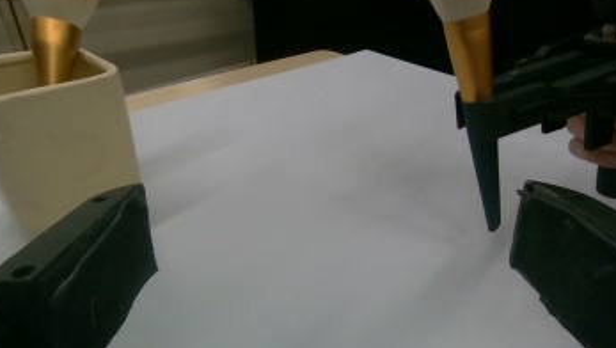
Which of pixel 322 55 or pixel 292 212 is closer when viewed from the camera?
pixel 292 212

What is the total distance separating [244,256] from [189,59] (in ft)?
5.354

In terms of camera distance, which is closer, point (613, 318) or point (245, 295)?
point (613, 318)

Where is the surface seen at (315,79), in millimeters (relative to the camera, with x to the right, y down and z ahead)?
(10, -138, 560)

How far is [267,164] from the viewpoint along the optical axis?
360mm

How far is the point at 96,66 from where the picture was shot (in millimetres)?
253

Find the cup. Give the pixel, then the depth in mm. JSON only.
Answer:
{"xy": [50, 150], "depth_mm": 220}

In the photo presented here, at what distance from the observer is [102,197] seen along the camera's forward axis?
0.079 meters

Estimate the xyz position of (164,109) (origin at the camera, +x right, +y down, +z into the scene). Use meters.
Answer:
(-0.170, -0.077, 0.448)

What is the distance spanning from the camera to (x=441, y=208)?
320mm

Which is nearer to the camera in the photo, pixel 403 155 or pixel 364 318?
pixel 364 318

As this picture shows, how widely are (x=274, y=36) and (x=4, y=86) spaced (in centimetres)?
128.9

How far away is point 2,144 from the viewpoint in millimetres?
204

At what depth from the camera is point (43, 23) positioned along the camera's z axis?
0.800ft

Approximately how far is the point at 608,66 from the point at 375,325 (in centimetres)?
19.4

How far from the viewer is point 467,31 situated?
20.2cm

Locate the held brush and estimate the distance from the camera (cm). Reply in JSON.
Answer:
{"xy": [469, 39], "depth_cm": 20.4}

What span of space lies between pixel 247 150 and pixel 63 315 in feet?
1.073

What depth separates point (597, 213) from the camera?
7.4cm
